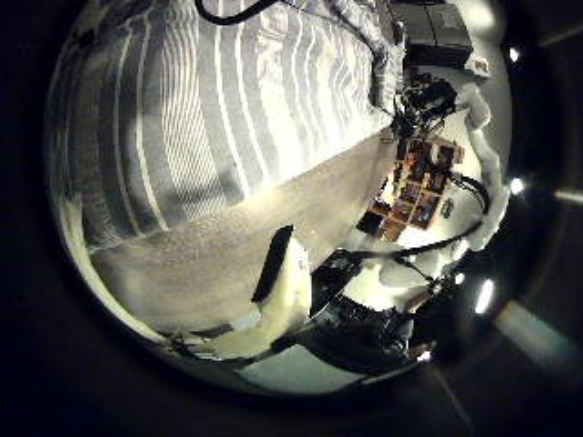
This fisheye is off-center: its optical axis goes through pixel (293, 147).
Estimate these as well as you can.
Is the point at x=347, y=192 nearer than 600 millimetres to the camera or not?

yes

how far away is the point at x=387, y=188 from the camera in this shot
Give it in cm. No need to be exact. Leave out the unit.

143

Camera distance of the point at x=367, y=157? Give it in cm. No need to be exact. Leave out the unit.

31

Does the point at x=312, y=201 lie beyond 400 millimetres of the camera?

no

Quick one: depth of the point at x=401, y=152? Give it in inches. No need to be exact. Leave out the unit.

79

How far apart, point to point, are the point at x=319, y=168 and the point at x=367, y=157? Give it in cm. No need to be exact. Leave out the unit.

19

